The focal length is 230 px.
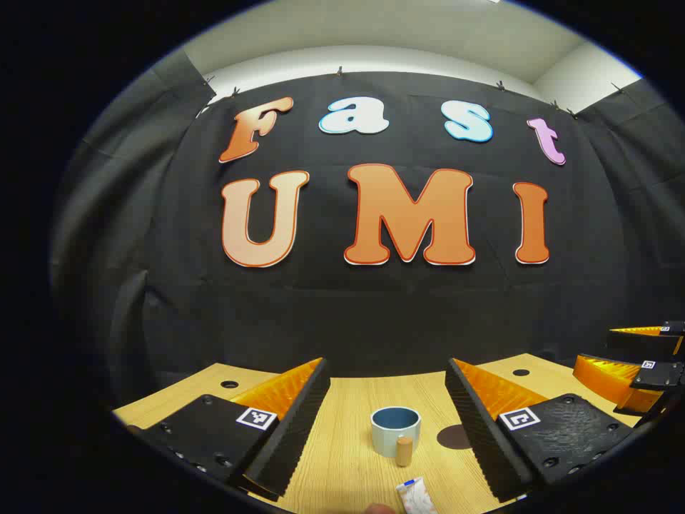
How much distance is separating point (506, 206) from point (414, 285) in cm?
42.1

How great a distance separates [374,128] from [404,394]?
91.1cm

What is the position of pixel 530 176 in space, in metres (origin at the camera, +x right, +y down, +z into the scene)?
(0.617, -0.325, 0.531)

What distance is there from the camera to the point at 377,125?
2.072ft

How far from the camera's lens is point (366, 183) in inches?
25.33

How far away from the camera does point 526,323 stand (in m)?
0.54

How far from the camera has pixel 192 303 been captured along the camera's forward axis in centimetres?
70.1

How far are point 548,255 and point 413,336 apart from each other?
1.785ft

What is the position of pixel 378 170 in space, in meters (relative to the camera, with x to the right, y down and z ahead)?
(0.100, -0.299, 0.639)

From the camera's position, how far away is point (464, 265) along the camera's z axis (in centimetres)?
59.4

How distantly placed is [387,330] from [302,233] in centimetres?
40.4

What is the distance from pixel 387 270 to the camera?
0.62 m

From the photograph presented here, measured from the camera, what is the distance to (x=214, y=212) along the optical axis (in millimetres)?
704

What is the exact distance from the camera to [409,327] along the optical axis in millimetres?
609

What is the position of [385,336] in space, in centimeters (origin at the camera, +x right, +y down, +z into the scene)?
(11.9, 26.3, 61.7)

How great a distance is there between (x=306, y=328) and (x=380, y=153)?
0.64 metres

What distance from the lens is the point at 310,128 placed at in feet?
2.19

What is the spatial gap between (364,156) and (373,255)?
35.0 centimetres
